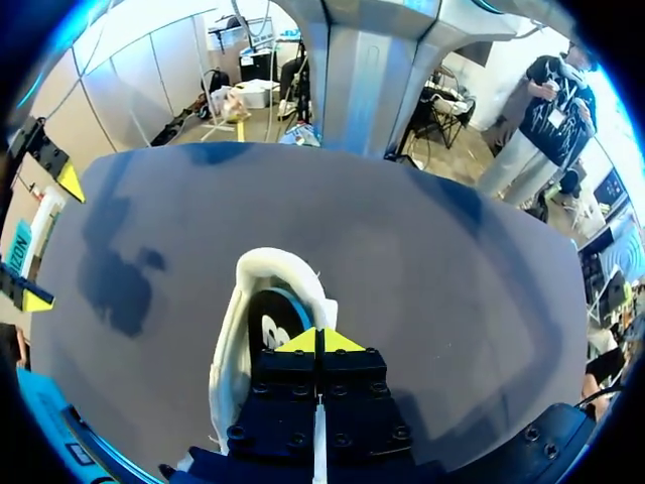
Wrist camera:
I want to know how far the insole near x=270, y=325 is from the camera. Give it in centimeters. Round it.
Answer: 13 centimeters
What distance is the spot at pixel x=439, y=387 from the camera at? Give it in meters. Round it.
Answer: 0.18 meters
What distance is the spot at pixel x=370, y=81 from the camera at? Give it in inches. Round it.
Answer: 16 inches
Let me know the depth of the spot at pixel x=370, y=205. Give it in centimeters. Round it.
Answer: 28 centimeters
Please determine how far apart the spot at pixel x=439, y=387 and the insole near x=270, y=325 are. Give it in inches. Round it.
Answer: 8 inches
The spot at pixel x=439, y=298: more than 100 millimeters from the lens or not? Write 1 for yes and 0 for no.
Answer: 1
